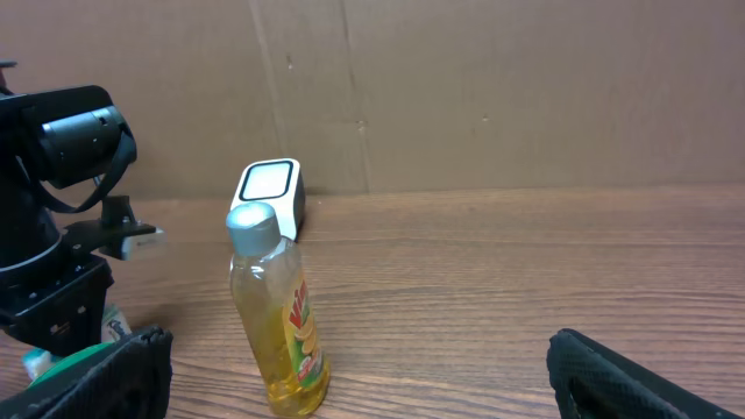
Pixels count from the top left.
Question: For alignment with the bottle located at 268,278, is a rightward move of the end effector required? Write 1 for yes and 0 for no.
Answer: 0

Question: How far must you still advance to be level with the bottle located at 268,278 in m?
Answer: 0.129 meters

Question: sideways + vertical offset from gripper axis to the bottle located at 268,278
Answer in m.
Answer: 0.065 meters to the left, 0.071 meters down

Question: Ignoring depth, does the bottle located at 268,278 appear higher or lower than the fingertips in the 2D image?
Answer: higher

